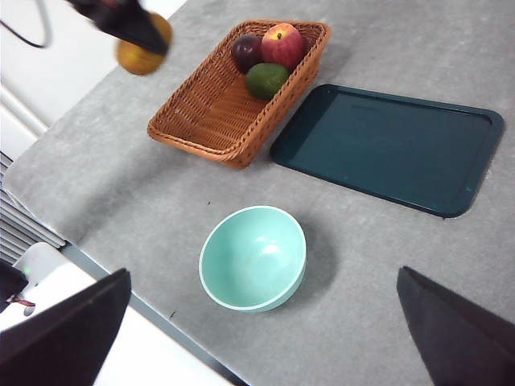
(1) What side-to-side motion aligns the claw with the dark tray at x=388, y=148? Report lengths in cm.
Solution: Roughly 16.1 centimeters right.
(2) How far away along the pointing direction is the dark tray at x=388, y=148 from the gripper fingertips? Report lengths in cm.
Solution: Roughly 35.5 centimeters ahead of the tips.
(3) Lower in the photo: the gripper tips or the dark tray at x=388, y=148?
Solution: In the photo, the gripper tips appear lower than the dark tray at x=388, y=148.
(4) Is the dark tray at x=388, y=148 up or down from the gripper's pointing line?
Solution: It's down in the gripper's frame.
